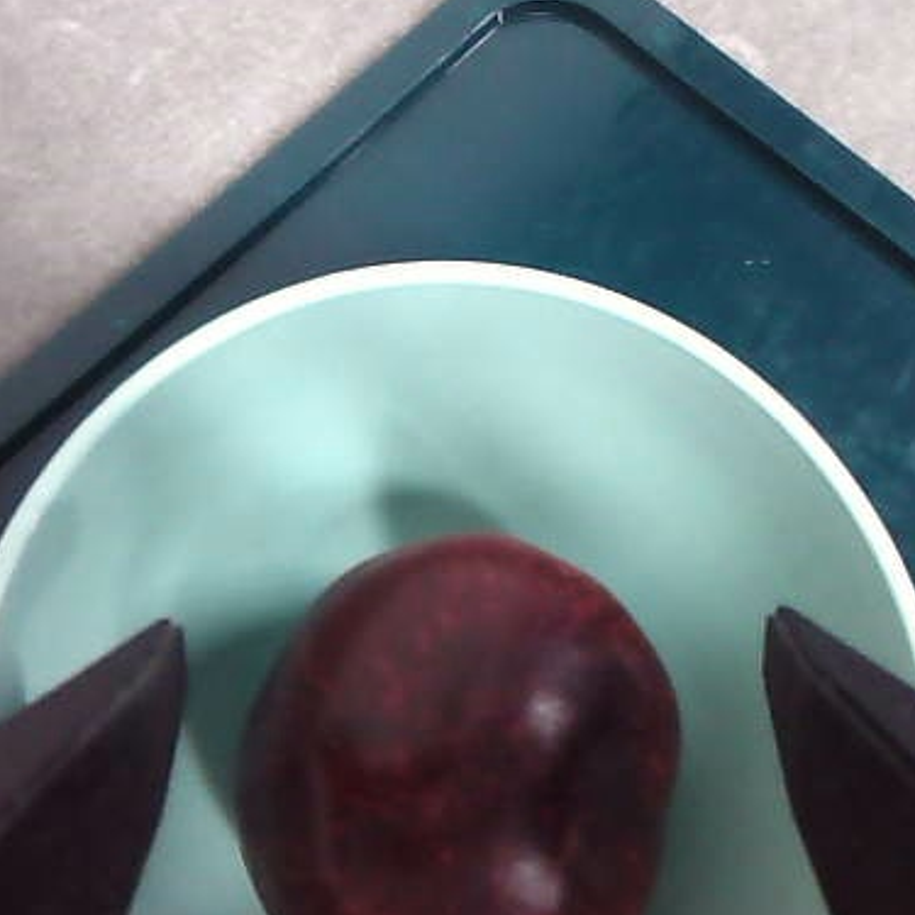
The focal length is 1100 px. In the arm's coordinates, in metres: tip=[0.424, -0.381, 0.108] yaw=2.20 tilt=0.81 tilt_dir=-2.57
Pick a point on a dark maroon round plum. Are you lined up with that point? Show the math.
Dark maroon round plum: at (457, 757)
Going straight down, the gripper lands at: (481, 669)
Error right in the image ≈ -0.003 m
Error up in the image ≈ -0.010 m
Image right, in the arm's axes = (cos(yaw), sin(yaw)) = (cos(2.20), sin(2.20)) = (-0.589, 0.808)
Image up, in the arm's axes = (-sin(yaw), cos(yaw)) = (-0.808, -0.589)
Move = error right · image right + error up · image up = -0.003 · (-0.589, 0.808) + (-0.010) · (-0.808, -0.589) = (0.010, 0.003) m
New position = tip + move = (0.424, -0.381) + (0.010, 0.003) = (0.434, -0.378) m
Length of the move = √(0.010² + 0.003²) = 0.010 m
Lined up (within 0.02 m)? 0.010 < 0.02, so yes
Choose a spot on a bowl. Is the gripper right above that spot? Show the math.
Bowl: at (359, 413)
Going straight down, the gripper lands at: (481, 669)
Error right in the image ≈ -0.017 m
Error up in the image ≈ 0.047 m
Image right, in the arm's axes = (cos(yaw), sin(yaw)) = (cos(2.20), sin(2.20)) = (-0.589, 0.808)
Image up, in the arm's axes = (-sin(yaw), cos(yaw)) = (-0.808, -0.589)
Move = error right · image right + error up · image up = -0.017 · (-0.589, 0.808) + 0.047 · (-0.808, -0.589) = (-0.028, -0.041) m
New position = tip + move = (0.424, -0.381) + (-0.028, -0.041) = (0.396, -0.422) m
Length of the move = √((-0.028)² + (-0.041)²) = 0.050 m
Lined up (within 0.02 m)? 0.050 ≥ 0.02, so no
